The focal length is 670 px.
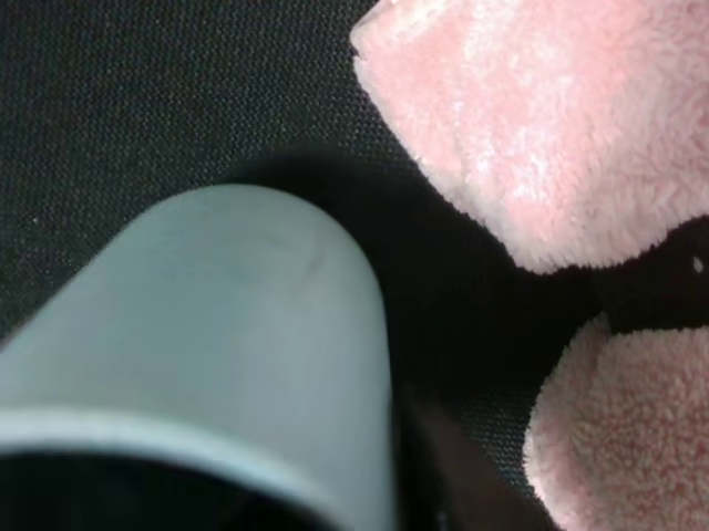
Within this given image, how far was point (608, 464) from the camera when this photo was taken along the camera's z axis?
5.05 inches

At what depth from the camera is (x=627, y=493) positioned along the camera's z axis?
0.410 feet

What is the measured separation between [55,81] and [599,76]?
0.130m

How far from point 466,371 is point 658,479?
6.4cm

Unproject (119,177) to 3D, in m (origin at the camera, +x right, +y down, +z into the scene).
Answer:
(-0.059, -0.021, 0.172)

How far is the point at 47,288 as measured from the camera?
0.179 meters

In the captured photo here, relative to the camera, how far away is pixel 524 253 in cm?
13.3

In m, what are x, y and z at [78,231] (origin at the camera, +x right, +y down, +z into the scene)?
(-0.071, -0.008, 0.175)

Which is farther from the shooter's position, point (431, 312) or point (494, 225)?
point (431, 312)

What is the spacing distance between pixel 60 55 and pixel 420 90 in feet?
0.311

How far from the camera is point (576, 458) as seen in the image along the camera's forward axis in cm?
14.1

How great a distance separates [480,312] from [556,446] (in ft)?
0.124

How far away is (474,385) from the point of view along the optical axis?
17.9 centimetres

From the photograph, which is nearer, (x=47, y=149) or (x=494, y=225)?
(x=494, y=225)

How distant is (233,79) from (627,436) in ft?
0.390

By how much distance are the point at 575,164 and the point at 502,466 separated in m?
0.099

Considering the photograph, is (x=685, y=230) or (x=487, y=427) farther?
(x=487, y=427)

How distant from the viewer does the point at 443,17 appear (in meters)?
0.121

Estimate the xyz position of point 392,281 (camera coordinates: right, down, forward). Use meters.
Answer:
(0.010, 0.005, 0.174)

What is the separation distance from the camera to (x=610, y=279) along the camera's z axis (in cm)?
13.7

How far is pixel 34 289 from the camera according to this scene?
0.586 ft
